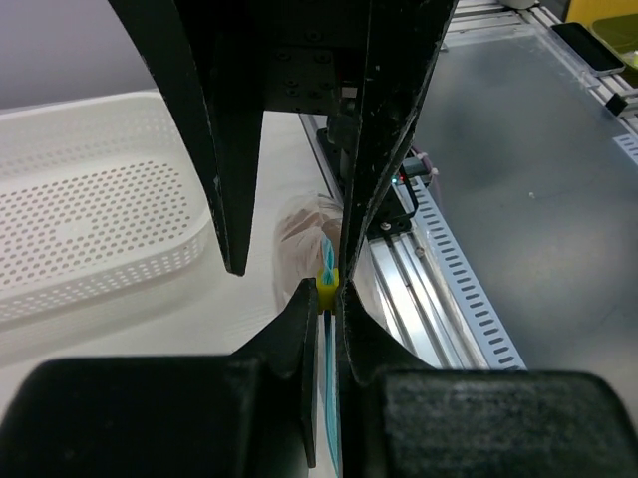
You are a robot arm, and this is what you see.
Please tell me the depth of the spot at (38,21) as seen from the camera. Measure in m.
0.528 m
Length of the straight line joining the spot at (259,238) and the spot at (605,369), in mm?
416 mm
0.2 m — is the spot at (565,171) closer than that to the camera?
no
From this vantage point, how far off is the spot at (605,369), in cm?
41.9 cm
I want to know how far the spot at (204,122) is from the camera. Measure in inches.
5.0 in
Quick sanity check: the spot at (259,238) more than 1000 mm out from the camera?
no
